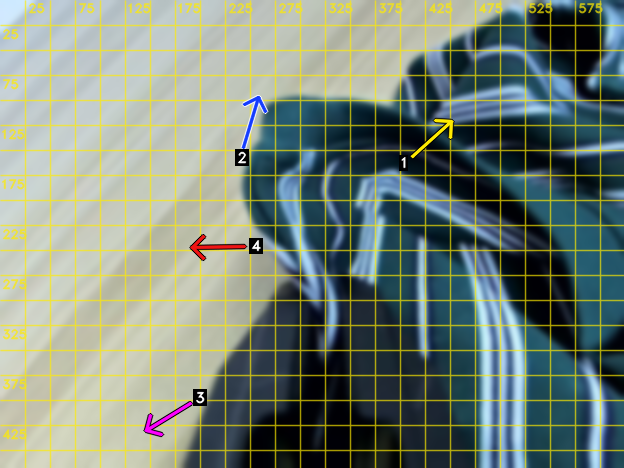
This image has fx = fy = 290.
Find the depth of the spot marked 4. 161 mm
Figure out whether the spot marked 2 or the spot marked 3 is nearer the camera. The spot marked 3
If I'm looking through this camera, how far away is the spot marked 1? 119 mm
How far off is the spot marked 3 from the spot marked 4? 87 mm
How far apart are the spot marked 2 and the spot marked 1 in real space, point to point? 134 mm
